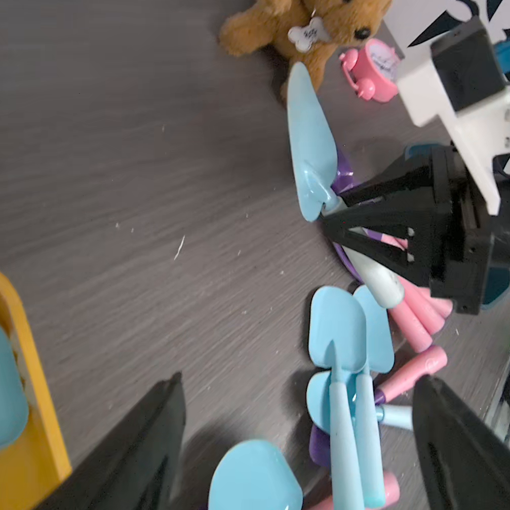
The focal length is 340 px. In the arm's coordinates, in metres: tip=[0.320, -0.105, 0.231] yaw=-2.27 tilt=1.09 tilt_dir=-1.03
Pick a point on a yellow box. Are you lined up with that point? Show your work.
Yellow box: at (32, 467)
Spot straight below the gripper: (139, 412)
Gap right in the image ≈ -0.058 m
Gap up in the image ≈ -0.027 m
Image right, in the arm's axes = (cos(yaw), sin(yaw)) = (cos(-2.27), sin(-2.27)) = (-0.644, -0.765)
Image up, in the arm's axes = (-sin(yaw), cos(yaw)) = (0.765, -0.644)
Move = gap right * image right + gap up * image up = -0.058 * (-0.644, -0.765) + (-0.027) * (0.765, -0.644) = (0.017, 0.062) m
Goal = tip + move = (0.320, -0.105) + (0.017, 0.062) = (0.337, -0.043) m
Length of the move = sqrt(0.017^2 + 0.062^2) = 0.064 m
Lined up (within 0.02 m)? 0.064 >= 0.02, so no
